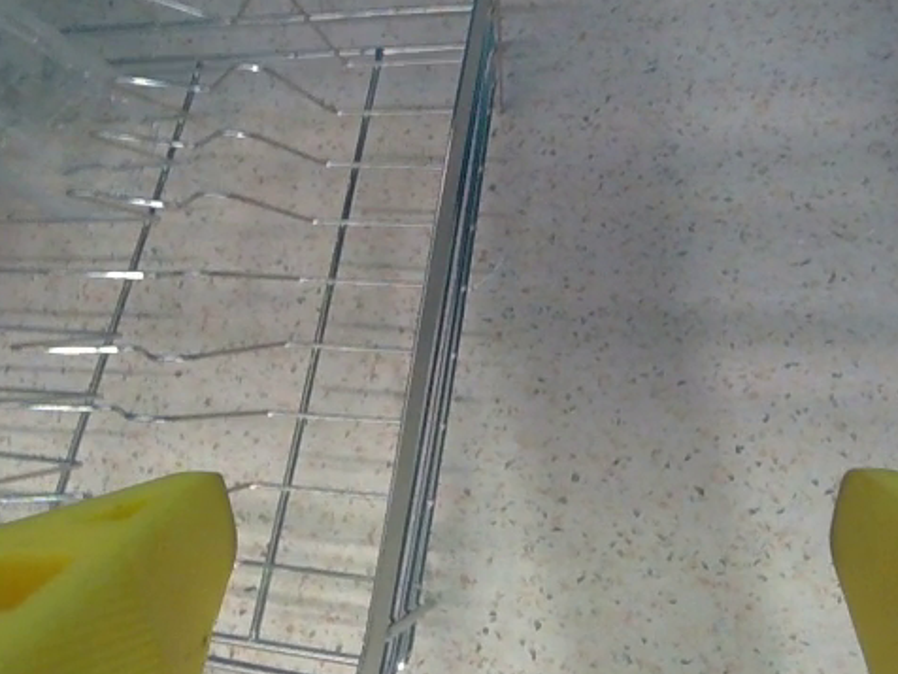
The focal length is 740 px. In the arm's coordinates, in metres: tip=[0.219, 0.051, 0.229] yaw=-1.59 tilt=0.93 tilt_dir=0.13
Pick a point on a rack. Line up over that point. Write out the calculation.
Rack: at (246, 310)
Where the gripper would land: (641, 564)
Error right in the picture ≈ -0.188 m
Error up in the picture ≈ 0.118 m
Picture right, in the arm's axes = (cos(yaw), sin(yaw)) = (cos(-1.59), sin(-1.59)) = (-0.019, -1.000)
Picture up, in the arm's axes = (-sin(yaw), cos(yaw)) = (1.000, -0.019)
Move = error right × picture right + error up × picture up = -0.188 × (-0.019, -1.000) + 0.118 × (1.000, -0.019) = (0.122, 0.186) m
New position = tip + move = (0.219, 0.051) + (0.122, 0.186) = (0.341, 0.237) m
Distance to move = √(0.122² + 0.186²) = 0.222 m
Lined up already (within 0.02 m)? 0.222 ≥ 0.02, so no
